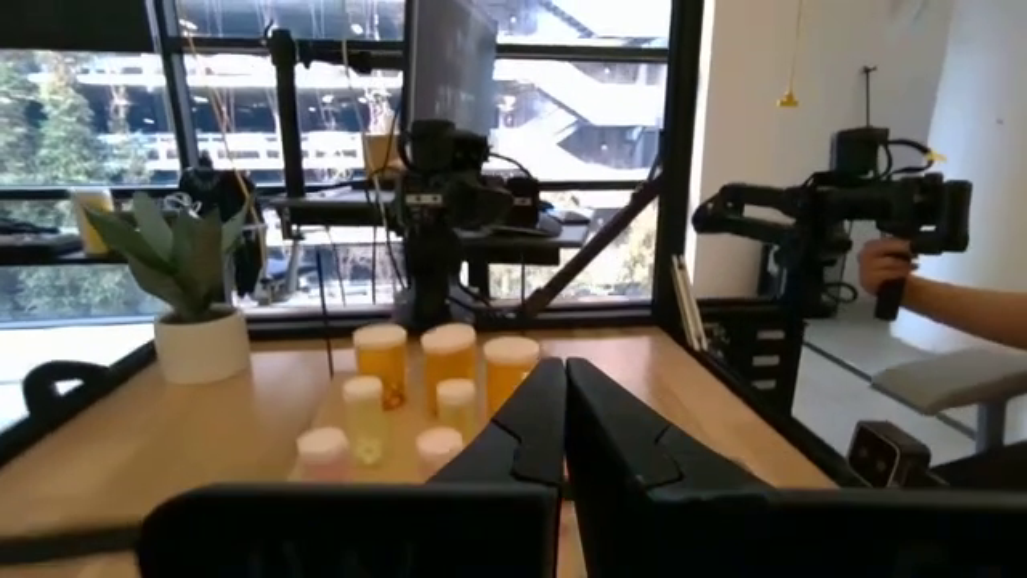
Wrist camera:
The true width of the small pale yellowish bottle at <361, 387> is 2.9 cm.
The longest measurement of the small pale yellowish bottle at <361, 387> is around 6.7 cm.
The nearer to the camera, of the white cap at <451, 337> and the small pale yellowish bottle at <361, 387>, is the small pale yellowish bottle.
